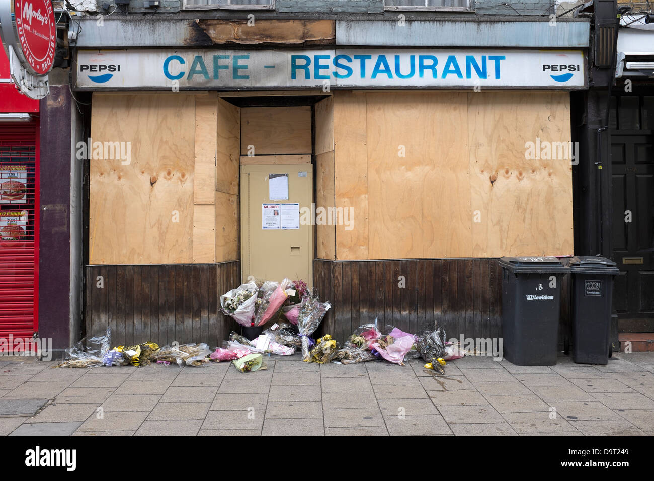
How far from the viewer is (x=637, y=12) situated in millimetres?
7055

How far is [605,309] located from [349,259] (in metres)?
3.37

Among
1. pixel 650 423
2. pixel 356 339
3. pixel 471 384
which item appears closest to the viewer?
pixel 650 423

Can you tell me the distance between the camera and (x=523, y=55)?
7031 millimetres

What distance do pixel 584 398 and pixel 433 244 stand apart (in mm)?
2749

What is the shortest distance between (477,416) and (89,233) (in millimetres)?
5608

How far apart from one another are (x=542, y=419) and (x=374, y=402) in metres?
1.60

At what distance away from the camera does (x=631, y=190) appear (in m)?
7.62

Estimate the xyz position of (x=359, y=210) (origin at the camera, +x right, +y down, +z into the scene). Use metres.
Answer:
(0.46, -0.43, 7.02)

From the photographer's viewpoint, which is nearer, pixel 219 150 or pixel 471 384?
pixel 471 384

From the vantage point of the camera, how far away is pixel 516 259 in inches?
252

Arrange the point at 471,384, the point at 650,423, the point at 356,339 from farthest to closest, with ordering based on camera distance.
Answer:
the point at 356,339, the point at 471,384, the point at 650,423

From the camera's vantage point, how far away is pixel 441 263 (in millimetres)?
7070

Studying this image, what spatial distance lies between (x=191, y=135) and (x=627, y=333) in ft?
23.4

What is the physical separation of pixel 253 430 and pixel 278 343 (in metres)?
2.61

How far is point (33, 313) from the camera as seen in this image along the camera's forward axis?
23.2 ft

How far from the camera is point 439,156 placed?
23.5ft

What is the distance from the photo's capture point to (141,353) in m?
6.54

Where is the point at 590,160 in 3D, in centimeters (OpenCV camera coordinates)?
(378, -114, 709)

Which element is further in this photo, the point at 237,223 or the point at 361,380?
the point at 237,223

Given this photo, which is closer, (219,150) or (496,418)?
(496,418)

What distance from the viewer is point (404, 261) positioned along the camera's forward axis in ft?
23.1

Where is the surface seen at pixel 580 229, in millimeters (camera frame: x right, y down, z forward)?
(3741, -167, 7320)
